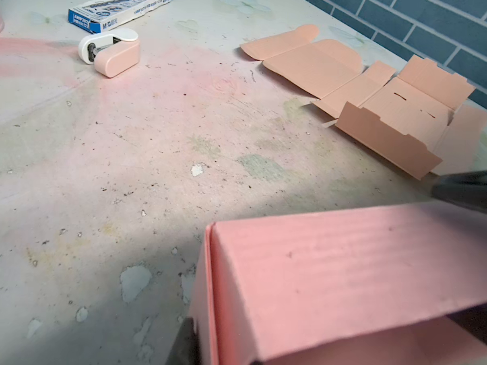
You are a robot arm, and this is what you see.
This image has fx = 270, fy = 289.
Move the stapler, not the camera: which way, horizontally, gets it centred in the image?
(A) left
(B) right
(B) right
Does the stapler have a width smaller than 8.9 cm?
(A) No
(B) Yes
(B) Yes
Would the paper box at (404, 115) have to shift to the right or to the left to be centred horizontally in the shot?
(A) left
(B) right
(A) left
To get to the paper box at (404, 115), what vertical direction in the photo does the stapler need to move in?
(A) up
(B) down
(B) down
